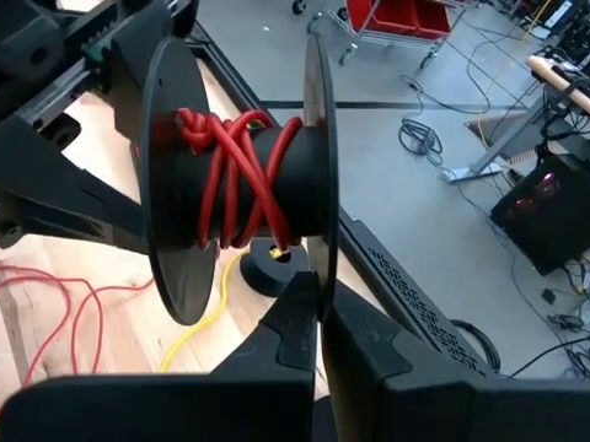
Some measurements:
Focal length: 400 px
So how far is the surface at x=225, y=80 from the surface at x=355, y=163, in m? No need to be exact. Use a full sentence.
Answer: The distance from the surface at x=225, y=80 to the surface at x=355, y=163 is 1.61 m.
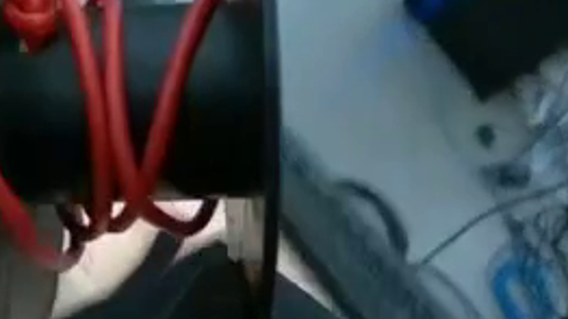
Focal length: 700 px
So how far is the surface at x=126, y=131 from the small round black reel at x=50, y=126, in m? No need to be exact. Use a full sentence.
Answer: The distance from the surface at x=126, y=131 to the small round black reel at x=50, y=126 is 0.01 m.
